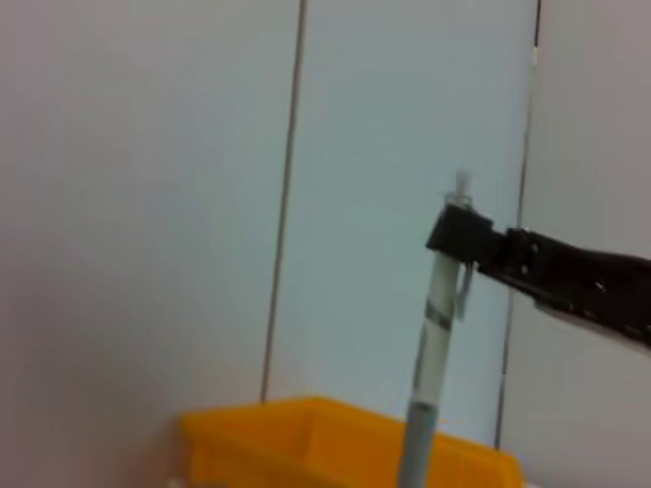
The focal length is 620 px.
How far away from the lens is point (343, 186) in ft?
1.769

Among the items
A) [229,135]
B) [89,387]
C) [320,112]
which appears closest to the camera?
[89,387]

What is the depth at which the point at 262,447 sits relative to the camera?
0.380m

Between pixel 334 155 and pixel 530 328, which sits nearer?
pixel 334 155

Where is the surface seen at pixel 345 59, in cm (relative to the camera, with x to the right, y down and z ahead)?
(2.3, -15.9, 52.8)

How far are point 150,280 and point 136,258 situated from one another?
18mm

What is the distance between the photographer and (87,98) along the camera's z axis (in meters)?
0.380

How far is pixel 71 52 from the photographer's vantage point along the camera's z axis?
372mm

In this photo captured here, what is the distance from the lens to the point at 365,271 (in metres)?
0.571

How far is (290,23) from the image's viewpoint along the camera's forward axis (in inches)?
19.04

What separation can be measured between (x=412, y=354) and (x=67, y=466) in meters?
0.355

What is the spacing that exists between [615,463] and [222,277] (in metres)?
0.515

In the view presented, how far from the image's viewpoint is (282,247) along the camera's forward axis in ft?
1.624

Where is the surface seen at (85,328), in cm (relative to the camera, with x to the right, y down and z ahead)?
(-14.6, 5.2, 39.1)

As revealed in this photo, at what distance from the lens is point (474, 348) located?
28.60 inches

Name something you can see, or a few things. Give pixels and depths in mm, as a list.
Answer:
- yellow bin (306,438): 512 mm

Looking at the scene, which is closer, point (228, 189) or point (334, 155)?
point (228, 189)

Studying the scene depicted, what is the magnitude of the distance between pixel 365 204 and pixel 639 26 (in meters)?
0.389
